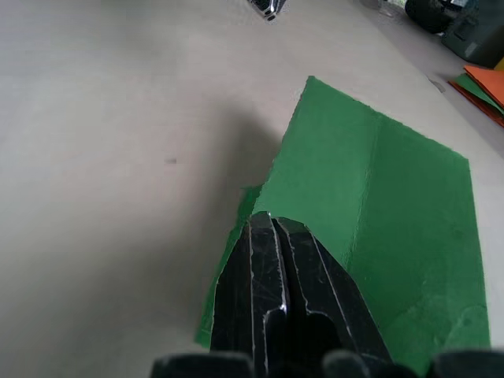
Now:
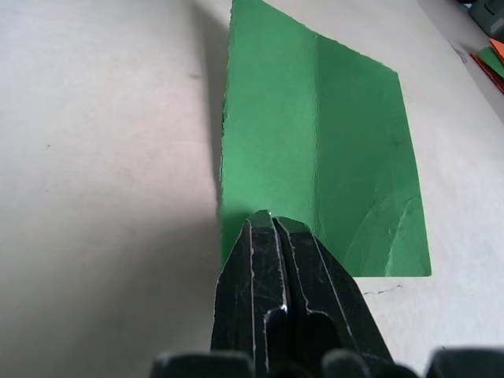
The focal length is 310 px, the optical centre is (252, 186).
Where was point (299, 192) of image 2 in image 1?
hidden
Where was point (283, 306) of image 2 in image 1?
on the gripper
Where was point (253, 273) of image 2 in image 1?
on the gripper
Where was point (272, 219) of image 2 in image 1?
on the gripper
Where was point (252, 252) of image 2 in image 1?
on the gripper
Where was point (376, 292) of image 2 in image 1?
hidden
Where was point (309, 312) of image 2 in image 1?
on the gripper
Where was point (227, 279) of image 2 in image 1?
on the gripper
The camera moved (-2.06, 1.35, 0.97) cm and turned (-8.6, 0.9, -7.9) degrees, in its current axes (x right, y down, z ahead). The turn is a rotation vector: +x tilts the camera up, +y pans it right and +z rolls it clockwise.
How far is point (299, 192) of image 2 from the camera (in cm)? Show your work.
Same point in image 1: hidden, so can't triangulate
Depth by eye ≈ 11.8 cm
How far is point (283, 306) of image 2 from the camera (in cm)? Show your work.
Same point in image 1: it moves with the camera, so can't triangulate
Depth by eye ≈ 5.8 cm
